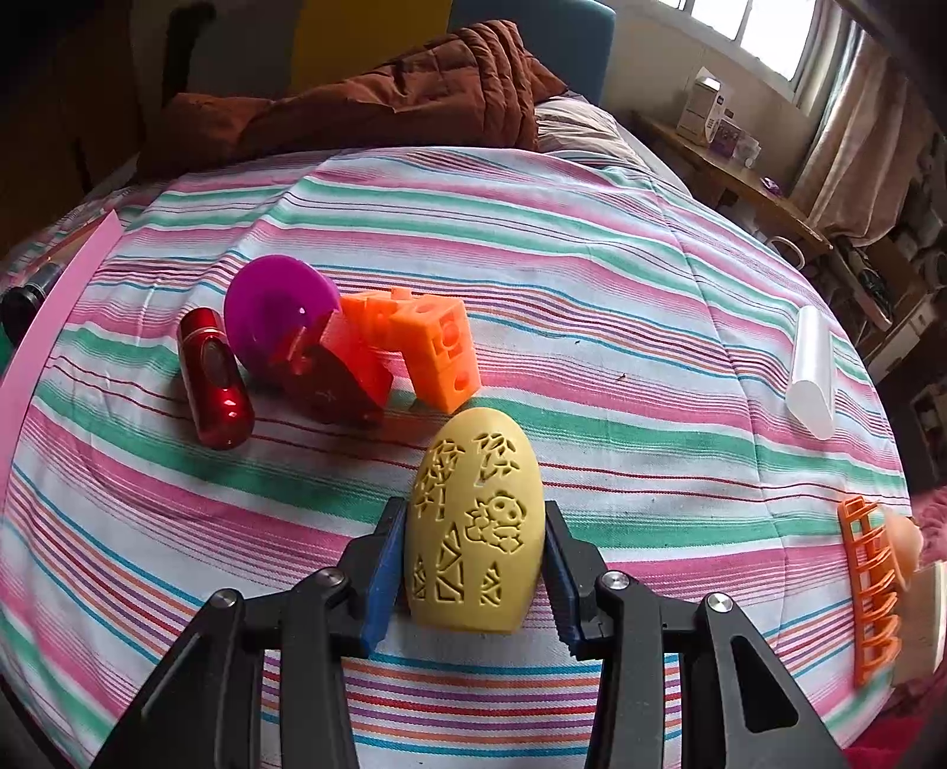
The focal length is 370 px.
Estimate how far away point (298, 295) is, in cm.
11.6
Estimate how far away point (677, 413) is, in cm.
15.8
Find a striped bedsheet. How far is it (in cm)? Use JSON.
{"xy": [633, 326], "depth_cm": 18.6}
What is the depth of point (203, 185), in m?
0.232
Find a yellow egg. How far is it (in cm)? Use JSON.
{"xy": [474, 535], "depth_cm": 9.3}
